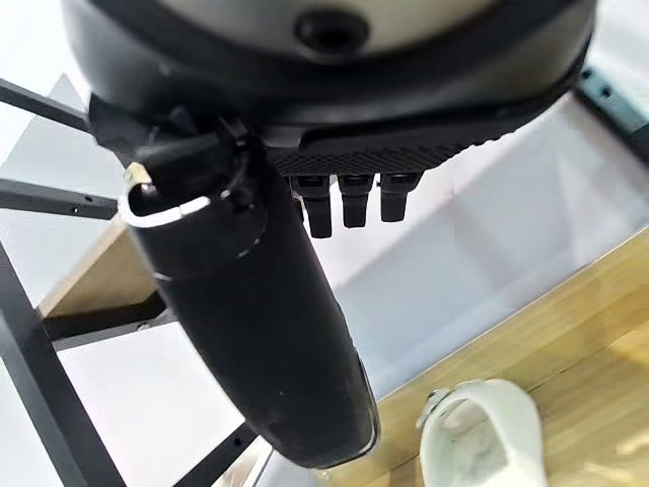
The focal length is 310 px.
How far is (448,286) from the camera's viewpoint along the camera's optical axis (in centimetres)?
40.7

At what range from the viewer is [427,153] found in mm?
68

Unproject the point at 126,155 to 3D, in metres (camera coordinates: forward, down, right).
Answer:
(0.063, -0.020, -0.040)

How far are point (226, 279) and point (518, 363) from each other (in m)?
0.378

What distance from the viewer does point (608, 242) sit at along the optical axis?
348mm

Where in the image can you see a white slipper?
(481, 441)

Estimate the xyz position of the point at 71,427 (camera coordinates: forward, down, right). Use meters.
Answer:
(0.246, 0.142, -0.205)

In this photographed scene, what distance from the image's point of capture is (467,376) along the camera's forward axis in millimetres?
352

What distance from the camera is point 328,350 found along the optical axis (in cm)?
8.2

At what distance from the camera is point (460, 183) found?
0.407 meters

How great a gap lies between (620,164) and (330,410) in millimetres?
453

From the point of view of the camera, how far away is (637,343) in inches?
11.15

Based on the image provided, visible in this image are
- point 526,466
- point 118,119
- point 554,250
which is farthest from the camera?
point 554,250

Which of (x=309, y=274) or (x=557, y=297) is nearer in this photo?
(x=309, y=274)

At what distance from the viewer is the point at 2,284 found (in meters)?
0.284

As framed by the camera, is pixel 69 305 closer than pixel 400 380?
Yes

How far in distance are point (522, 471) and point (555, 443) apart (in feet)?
0.126

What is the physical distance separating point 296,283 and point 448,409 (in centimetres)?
32.5
